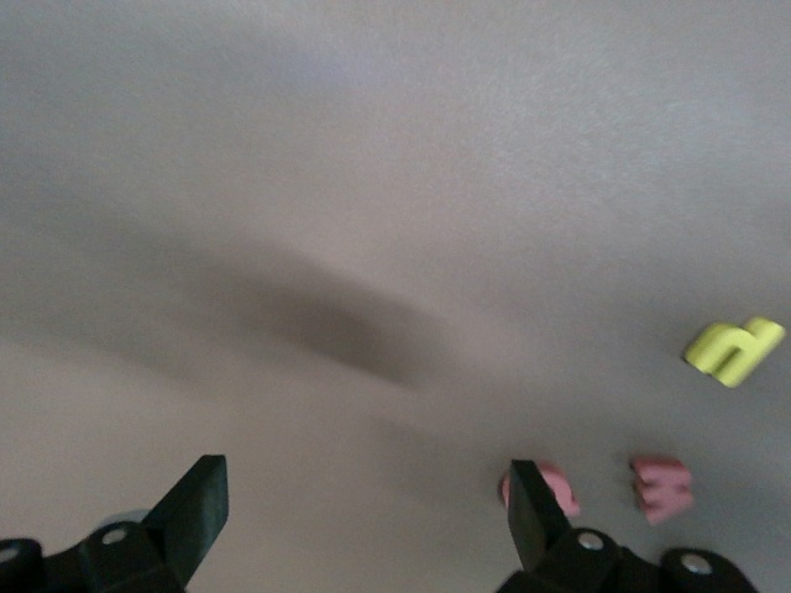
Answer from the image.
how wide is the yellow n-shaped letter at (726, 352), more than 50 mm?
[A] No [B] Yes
[A]
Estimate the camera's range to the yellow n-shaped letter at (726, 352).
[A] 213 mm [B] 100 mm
[A]
